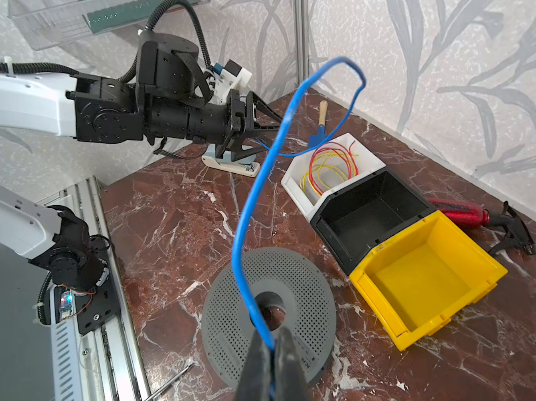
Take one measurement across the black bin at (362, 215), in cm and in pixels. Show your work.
True span ~ 18.5 cm
Edge pixels: (325, 245), (406, 184)
Apparent span = sqrt((406 - 325)**2 + (245 - 184)**2) = 101 px
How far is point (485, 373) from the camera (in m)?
0.38
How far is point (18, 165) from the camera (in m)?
0.65
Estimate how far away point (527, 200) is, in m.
0.54
